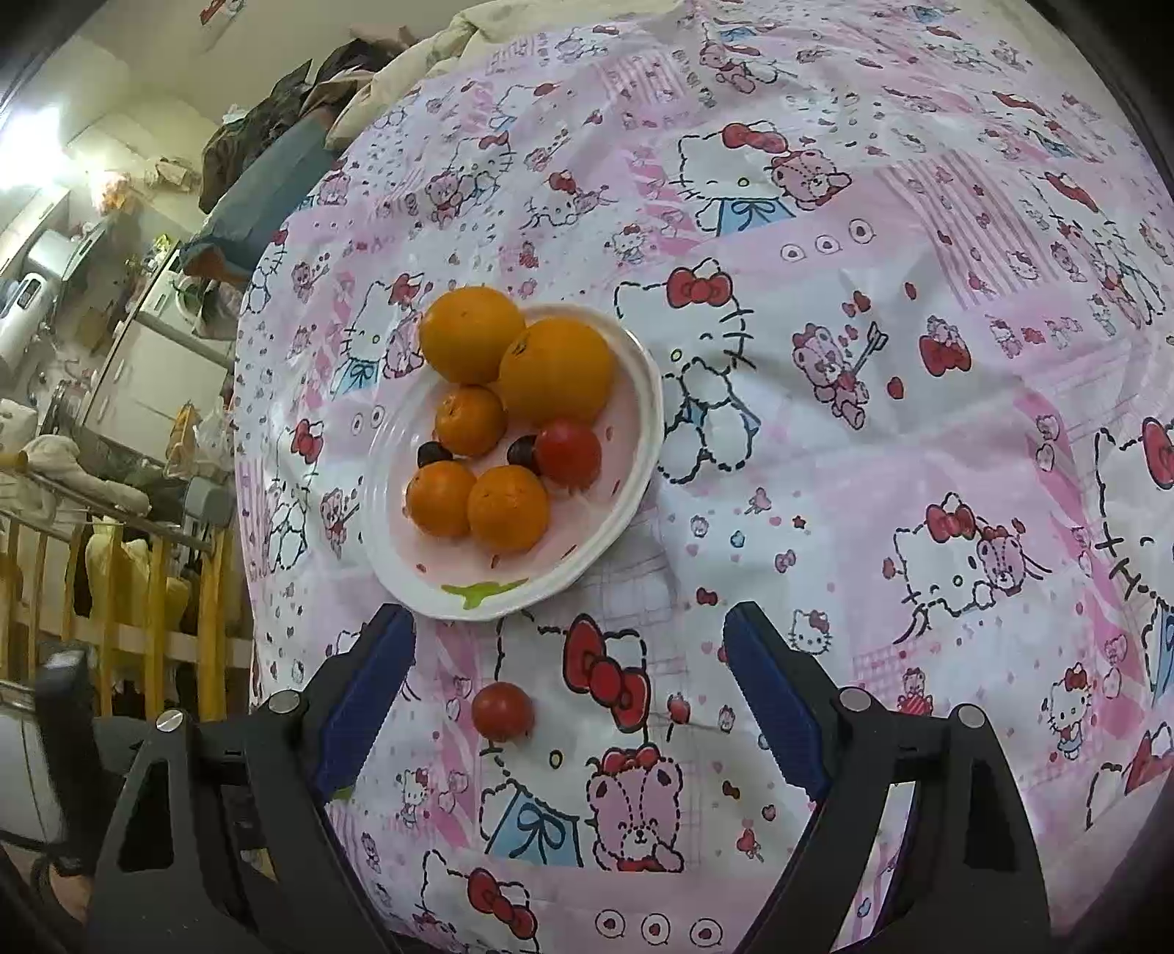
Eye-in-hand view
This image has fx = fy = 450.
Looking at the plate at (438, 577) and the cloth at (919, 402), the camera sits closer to the cloth.
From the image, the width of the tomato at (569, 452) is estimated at 1.3 inches.
